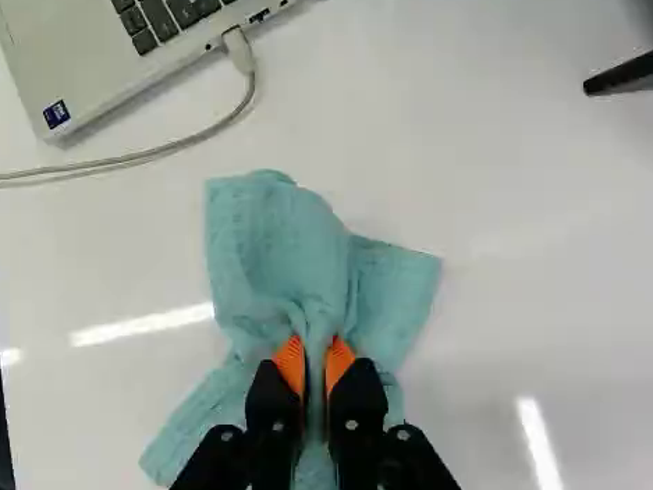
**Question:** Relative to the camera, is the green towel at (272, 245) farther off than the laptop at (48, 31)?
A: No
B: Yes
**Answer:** A

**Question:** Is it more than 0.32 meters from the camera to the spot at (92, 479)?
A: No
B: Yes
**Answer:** A

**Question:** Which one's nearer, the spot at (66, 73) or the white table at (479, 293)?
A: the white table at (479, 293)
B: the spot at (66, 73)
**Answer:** A

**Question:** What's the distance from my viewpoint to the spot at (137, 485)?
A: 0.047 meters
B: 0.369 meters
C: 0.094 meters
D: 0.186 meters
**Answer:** D

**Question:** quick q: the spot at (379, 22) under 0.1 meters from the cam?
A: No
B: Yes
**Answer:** A

